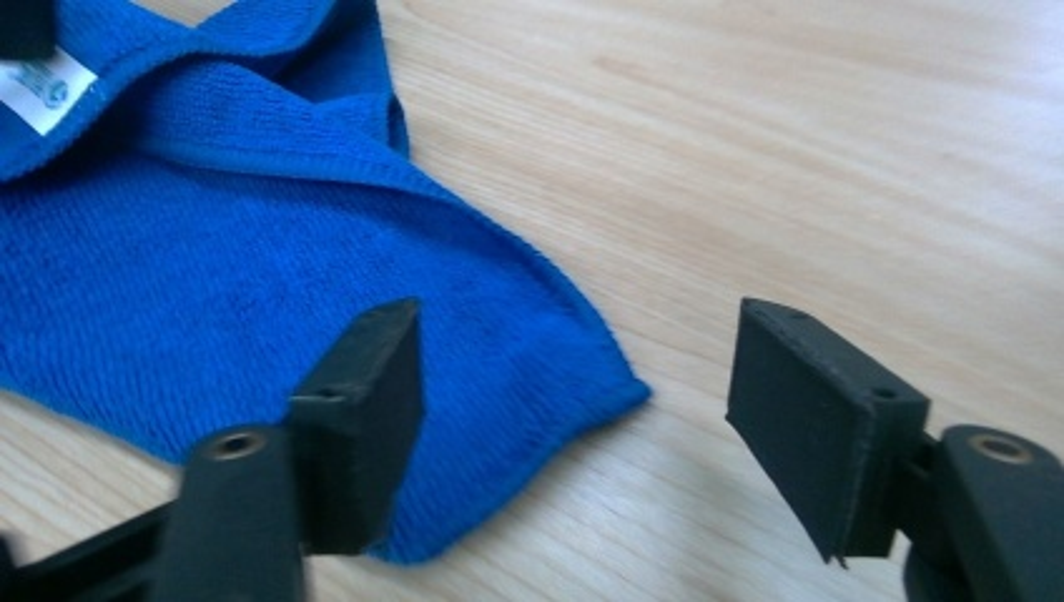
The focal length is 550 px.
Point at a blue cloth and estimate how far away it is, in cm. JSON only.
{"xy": [224, 214], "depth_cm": 16.5}
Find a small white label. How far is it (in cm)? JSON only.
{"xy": [41, 84], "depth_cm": 16.7}
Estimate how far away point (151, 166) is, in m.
0.173
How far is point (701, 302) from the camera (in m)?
0.144
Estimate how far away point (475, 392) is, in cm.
11.5
